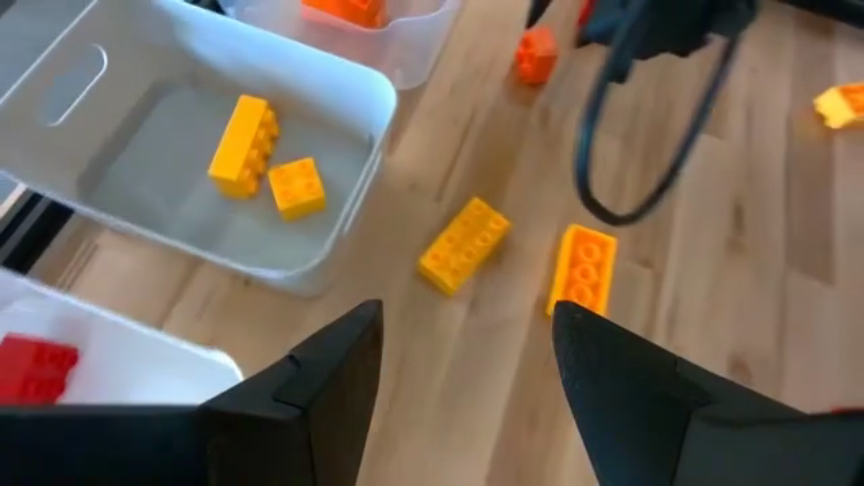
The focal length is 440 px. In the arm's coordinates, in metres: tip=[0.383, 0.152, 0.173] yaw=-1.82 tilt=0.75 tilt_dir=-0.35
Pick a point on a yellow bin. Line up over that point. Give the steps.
Yellow bin: at (81, 128)
Where the gripper would land: (428, 388)
Offset right in the picture ≈ -0.224 m
Offset up in the picture ≈ 0.153 m
Picture right, in the arm's axes = (cos(yaw), sin(yaw)) = (cos(-1.82), sin(-1.82)) = (-0.247, -0.969)
Picture up, in the arm's axes = (-sin(yaw), cos(yaw)) = (0.969, -0.247)
Move = offset right × picture right + offset up × picture up = -0.224 × (-0.247, -0.969) + 0.153 × (0.969, -0.247) = (0.204, 0.179) m
Target = tip + move = (0.383, 0.152) + (0.204, 0.179) = (0.587, 0.331) m
Distance to move = √(0.204² + 0.179²) = 0.271 m
Already lined up (within 0.02 m)? 0.271 ≥ 0.02, so no
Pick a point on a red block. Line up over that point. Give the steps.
Red block: at (33, 367)
Where the gripper would land: (428, 388)
Offset right in the picture ≈ -0.213 m
Offset up in the picture ≈ 0.007 m
Picture right, in the arm's axes = (cos(yaw), sin(yaw)) = (cos(-1.82), sin(-1.82)) = (-0.247, -0.969)
Picture up, in the arm's axes = (-sin(yaw), cos(yaw)) = (0.969, -0.247)
Move = offset right × picture right + offset up × picture up = -0.213 × (-0.247, -0.969) + 0.007 × (0.969, -0.247) = (0.059, 0.205) m
Target = tip + move = (0.383, 0.152) + (0.059, 0.205) = (0.442, 0.357) m
Distance to move = √(0.059² + 0.205²) = 0.213 m
Already lined up (within 0.02 m)? 0.213 ≥ 0.02, so no
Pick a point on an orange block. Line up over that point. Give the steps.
Orange block: at (582, 267)
Where the gripper would land: (428, 388)
Offset right in the picture ≈ 0.103 m
Offset up in the picture ≈ 0.077 m
Picture right, in the arm's axes = (cos(yaw), sin(yaw)) = (cos(-1.82), sin(-1.82)) = (-0.247, -0.969)
Picture up, in the arm's axes = (-sin(yaw), cos(yaw)) = (0.969, -0.247)
Move = offset right × picture right + offset up × picture up = 0.103 × (-0.247, -0.969) + 0.077 × (0.969, -0.247) = (0.049, -0.119) m
Target = tip + move = (0.383, 0.152) + (0.049, -0.119) = (0.432, 0.033) m
Distance to move = √(0.049² + (-0.119)²) = 0.129 m
Already lined up (within 0.02 m)? 0.129 ≥ 0.02, so no
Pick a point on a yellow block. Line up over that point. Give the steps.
Yellow block: at (463, 243)
Where the gripper would land: (428, 388)
Offset right in the picture ≈ 0.022 m
Offset up in the picture ≈ 0.091 m
Picture right, in the arm's axes = (cos(yaw), sin(yaw)) = (cos(-1.82), sin(-1.82)) = (-0.247, -0.969)
Picture up, in the arm's axes = (-sin(yaw), cos(yaw)) = (0.969, -0.247)
Move = offset right × picture right + offset up × picture up = 0.022 × (-0.247, -0.969) + 0.091 × (0.969, -0.247) = (0.083, -0.044) m
Target = tip + move = (0.383, 0.152) + (0.083, -0.044) = (0.466, 0.108) m
Distance to move = √(0.083² + (-0.044)²) = 0.094 m
Already lined up (within 0.02 m)? 0.094 ≥ 0.02, so no
